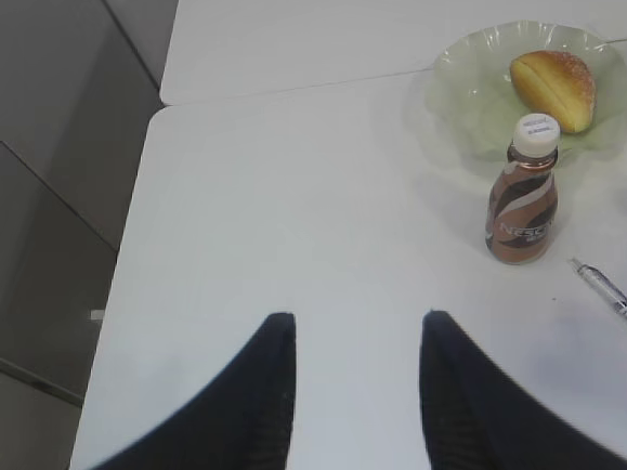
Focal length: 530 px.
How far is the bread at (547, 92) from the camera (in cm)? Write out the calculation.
Real size ≈ 8.3 cm
Endpoints: (516, 92), (595, 92)
Size in the image = 595 − 516 = 79 px
Depth = focal length × real size ÷ size in the image = 530 × 8.3 ÷ 79 = 55.7 cm
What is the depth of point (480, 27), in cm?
71.7
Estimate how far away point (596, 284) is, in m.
0.484
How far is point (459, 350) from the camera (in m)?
0.098
